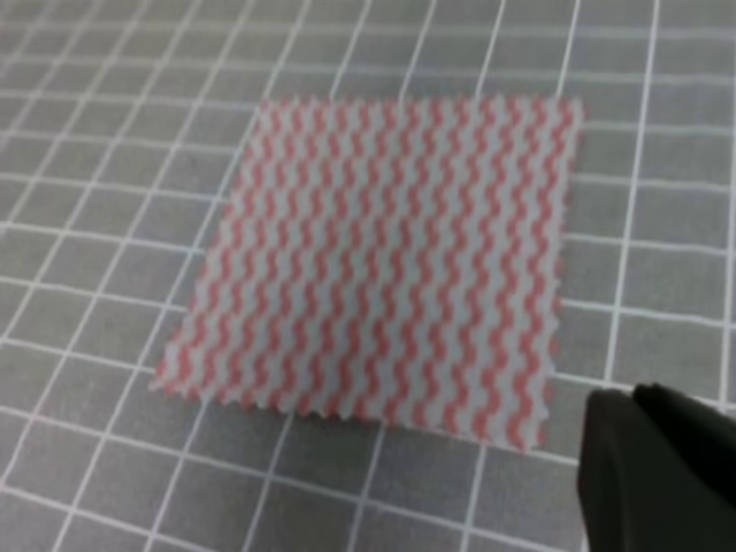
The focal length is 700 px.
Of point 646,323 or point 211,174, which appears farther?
point 211,174

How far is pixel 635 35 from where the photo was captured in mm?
464

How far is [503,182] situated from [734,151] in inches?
5.19

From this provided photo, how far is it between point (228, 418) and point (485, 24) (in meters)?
0.32

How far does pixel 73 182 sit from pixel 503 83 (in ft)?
0.98

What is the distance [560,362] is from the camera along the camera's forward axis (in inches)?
14.15

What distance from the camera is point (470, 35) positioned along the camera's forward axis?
0.48 metres

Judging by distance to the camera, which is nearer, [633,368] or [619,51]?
[633,368]

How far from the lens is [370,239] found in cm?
40.9

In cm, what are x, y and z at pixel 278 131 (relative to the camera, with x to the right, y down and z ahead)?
(-5.1, -11.0, 46.6)

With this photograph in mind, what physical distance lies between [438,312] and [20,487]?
24.3 centimetres

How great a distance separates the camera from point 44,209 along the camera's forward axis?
47.8 centimetres

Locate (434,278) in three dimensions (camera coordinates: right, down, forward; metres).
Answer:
(0.044, -0.010, 0.385)

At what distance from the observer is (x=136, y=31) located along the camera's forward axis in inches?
21.82

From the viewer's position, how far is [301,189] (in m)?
0.44

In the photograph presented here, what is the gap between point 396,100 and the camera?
459 mm

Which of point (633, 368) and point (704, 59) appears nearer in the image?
point (633, 368)

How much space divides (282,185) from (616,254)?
204mm

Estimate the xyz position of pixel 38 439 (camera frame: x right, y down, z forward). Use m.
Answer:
(-0.175, 0.079, 0.390)

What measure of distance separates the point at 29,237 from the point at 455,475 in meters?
0.32

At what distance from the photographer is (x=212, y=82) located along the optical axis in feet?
1.65
